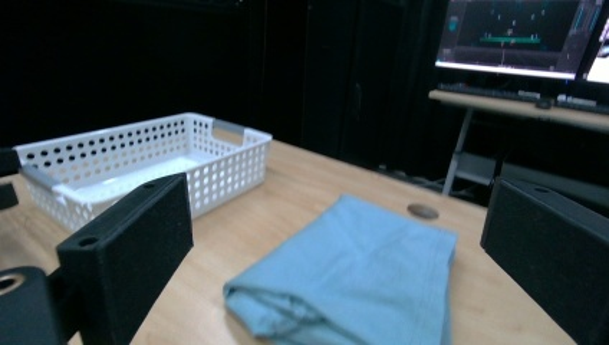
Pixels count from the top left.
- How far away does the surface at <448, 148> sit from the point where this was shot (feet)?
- Around 7.0 feet.
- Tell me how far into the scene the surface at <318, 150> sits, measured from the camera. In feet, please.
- Somewhere near 6.0 feet.
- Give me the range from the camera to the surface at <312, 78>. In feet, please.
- It's roughly 5.4 feet from the lens.
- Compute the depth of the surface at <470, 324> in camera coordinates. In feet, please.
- 1.0 feet from the camera.
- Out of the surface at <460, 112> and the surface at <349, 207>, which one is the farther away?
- The surface at <460, 112> is the more distant one.
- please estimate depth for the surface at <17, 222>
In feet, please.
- It's 1.3 feet away.
